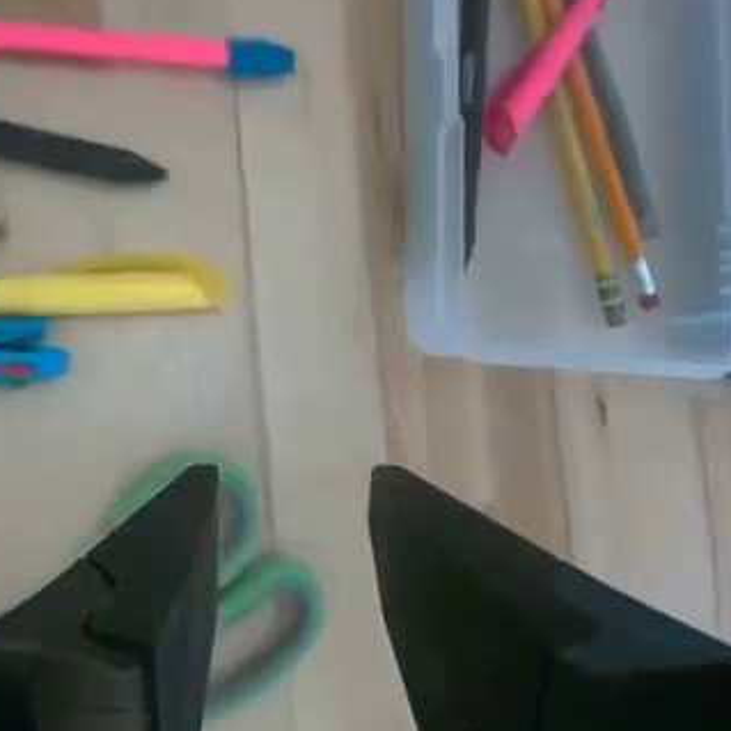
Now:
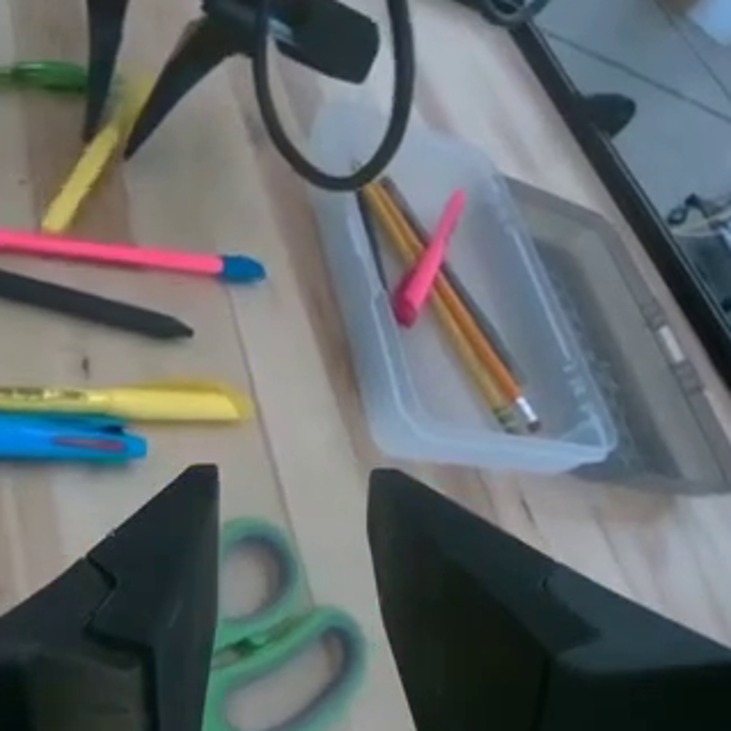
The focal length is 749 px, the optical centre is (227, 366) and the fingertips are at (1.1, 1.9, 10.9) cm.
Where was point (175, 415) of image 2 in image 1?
[121, 309]
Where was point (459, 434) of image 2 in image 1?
[528, 339]
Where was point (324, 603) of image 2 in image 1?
[282, 552]
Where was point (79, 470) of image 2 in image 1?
out of view
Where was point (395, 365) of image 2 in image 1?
[451, 237]
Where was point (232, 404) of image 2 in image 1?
[203, 291]
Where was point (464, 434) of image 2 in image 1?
[535, 339]
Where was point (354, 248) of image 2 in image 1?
[433, 38]
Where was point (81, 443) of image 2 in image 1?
out of view
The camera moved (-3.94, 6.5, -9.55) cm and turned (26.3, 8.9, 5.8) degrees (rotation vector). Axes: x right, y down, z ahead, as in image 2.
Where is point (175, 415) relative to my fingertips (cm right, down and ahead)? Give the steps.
In image 1: (121, 309)
Lens distortion: small
With the camera's turn undone = (121, 309) rotated by (-26.3, -8.9, -5.8) degrees = (-4, 692)
Disparity in y = 692 − 415 = 277 px
Pixels from centre = 692 − 366 = 326 px
Depth = (focal length × move down − pixels from centre × move ahead) / disparity = (749 × 6.5 − 326 × (-9.55)) / 277 = (4868.5 − (-3113.3)) / 277 = 7981.8 / 277 = 28.8 cm
Right of the camera = (x − centre x) × depth / focal length = (175 − 227) × 28.8 / 749 = -2.0 cm
Down from the camera = (y − centre y) × depth / focal length = (415 − 366) × 28.8 / 749 = 1.9 cm
From the fingertips = (right, down, depth) − fingertips = (-2.0, 1.9, 28.8) − (1.1, 1.9, 10.9) = (-3.1, 0.0, 17.9) cm
Between the fingers? no
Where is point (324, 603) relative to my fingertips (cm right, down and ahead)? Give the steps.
In image 1: (282, 552)
Lens distortion: small
With the camera's turn undone = (282, 552) rotated by (-26.3, -8.9, -5.8) degrees = (207, 996)
Disparity in y = 996 − 603 = 393 px
Pixels from centre = 996 − 366 = 630 px
Depth = (focal length × move down − pixels from centre × move ahead) / disparity = (749 × 6.5 − 630 × (-9.55)) / 393 = (4868.5 − (-6016.5)) / 393 = 10885 / 393 = 27.7 cm
Right of the camera = (x − centre x) × depth / focal length = (324 − 227) × 27.7 / 749 = 3.6 cm
Down from the camera = (y − centre y) × depth / focal length = (603 − 366) × 27.7 / 749 = 8.8 cm
From the fingertips = (right, down, depth) − fingertips = (3.6, 8.8, 27.7) − (1.1, 1.9, 10.9) = (2.5, 6.9, 16.8) cm
Between the fingers? no
